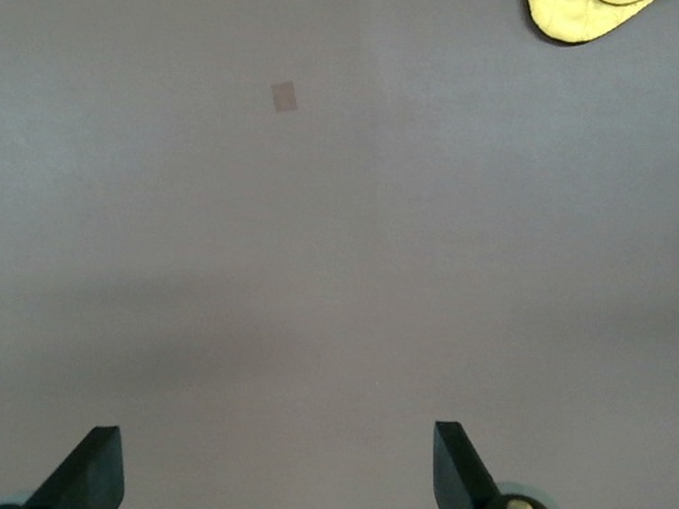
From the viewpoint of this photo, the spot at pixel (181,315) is 58.3 cm away.
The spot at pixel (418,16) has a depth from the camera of 54.1 cm.
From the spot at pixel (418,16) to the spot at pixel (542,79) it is 14.5 cm.
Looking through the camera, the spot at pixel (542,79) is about 55.3 cm away.
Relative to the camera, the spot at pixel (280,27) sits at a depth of 53.9 cm.
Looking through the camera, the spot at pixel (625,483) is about 62.2 cm away.
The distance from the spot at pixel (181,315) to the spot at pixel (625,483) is 54.0 cm.
